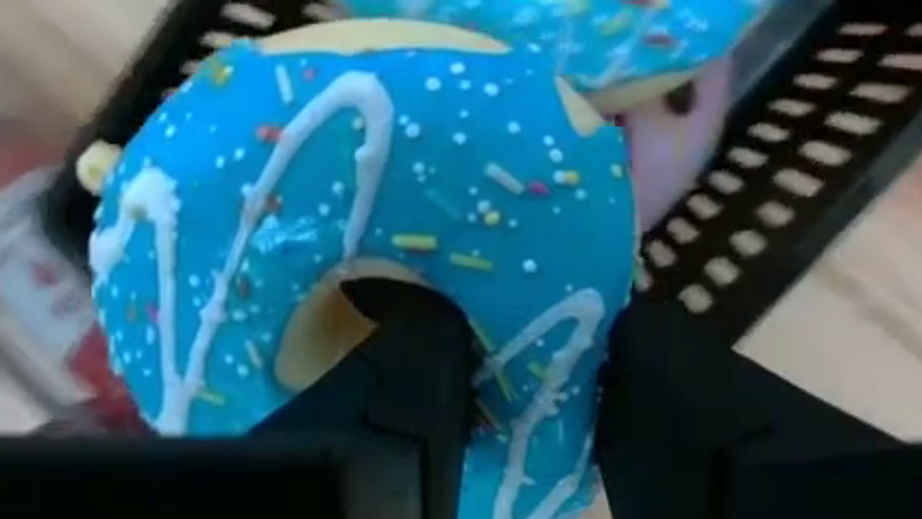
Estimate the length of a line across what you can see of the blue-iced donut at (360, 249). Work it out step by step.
Actual size ~ 6.8 cm
Edges: (97, 225), (616, 318)
Apparent size = sqrt((616 - 97)**2 + (318 - 225)**2) = 527 px
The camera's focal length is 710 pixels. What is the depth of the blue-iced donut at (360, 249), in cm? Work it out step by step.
Distance from the camera = focal length * actual size / apparent size = 710 * 6.8 / 527 = 9.2 cm
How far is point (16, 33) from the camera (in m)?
0.190
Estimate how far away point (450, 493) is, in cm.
7.8
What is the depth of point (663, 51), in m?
0.105
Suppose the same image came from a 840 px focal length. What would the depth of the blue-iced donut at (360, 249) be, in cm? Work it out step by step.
Distance from the camera = focal length * actual size / apparent size = 840 * 6.8 / 527 = 10.8 cm
